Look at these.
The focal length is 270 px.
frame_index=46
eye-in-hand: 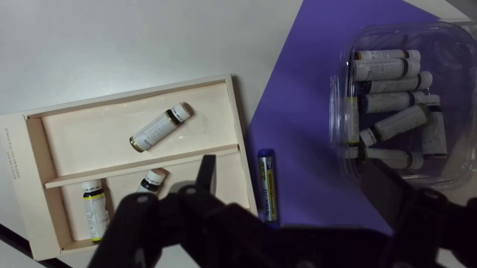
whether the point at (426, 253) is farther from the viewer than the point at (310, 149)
nope

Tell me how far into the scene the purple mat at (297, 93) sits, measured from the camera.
13.8in

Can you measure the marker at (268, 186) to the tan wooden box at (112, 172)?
7.6in

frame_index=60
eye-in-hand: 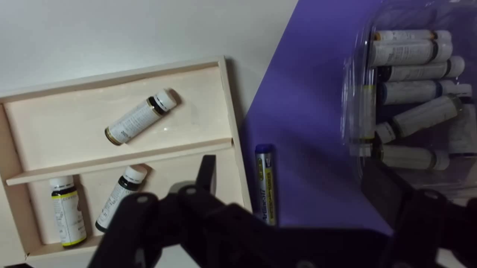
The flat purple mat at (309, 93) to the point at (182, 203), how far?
8.9in

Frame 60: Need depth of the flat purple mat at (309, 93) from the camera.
11.8in

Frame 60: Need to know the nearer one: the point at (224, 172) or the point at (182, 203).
the point at (182, 203)

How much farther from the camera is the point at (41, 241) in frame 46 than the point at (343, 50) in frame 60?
1.9in

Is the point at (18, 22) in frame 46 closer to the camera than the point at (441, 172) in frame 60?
nope

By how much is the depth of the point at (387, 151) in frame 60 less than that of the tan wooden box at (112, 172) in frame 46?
2.2in

